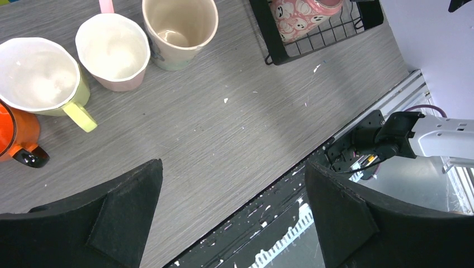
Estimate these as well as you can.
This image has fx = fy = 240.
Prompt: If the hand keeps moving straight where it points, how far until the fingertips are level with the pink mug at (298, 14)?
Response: About 32.9cm.

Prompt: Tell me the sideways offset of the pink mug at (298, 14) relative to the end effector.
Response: 10.6cm to the right.

